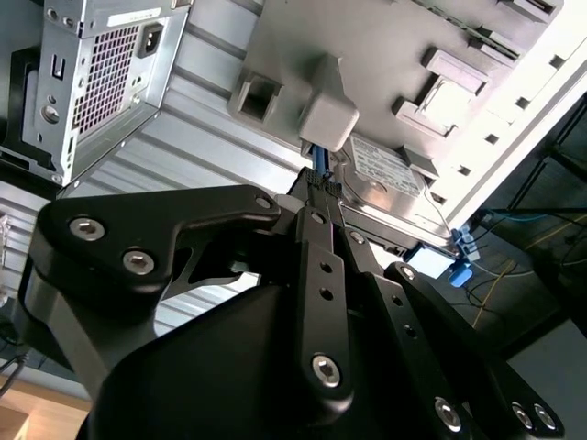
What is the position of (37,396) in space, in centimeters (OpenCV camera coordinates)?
(-66.5, 46.6, 93.7)

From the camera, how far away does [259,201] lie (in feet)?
0.38

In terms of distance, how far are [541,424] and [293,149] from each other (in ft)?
1.05

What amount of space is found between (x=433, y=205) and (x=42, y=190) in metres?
0.27

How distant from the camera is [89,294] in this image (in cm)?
6.8

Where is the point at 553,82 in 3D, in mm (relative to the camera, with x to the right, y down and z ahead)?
(234, -122, 322)

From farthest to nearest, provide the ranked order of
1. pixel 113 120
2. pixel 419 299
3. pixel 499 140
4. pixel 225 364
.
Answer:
pixel 499 140 > pixel 113 120 > pixel 419 299 > pixel 225 364

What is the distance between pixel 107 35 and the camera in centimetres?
22.0

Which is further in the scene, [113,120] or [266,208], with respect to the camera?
[113,120]

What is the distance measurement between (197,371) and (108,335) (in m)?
0.02

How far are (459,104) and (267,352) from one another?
1.037 feet

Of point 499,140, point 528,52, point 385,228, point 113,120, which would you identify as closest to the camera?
point 385,228

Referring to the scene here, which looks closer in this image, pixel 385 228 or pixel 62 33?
pixel 62 33

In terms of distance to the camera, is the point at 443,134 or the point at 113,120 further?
the point at 443,134

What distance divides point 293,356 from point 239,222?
0.05 m

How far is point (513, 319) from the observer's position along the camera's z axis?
1.56m

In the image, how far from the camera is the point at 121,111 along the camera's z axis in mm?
295

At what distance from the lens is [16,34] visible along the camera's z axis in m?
0.18

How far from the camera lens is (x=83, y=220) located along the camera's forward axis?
0.243 feet

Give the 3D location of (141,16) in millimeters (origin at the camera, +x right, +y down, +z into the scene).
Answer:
(-90, -121, 215)

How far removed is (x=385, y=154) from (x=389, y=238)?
11.8 centimetres

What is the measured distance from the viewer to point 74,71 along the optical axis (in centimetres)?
17.2

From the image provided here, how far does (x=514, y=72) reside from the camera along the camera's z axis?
1.045ft
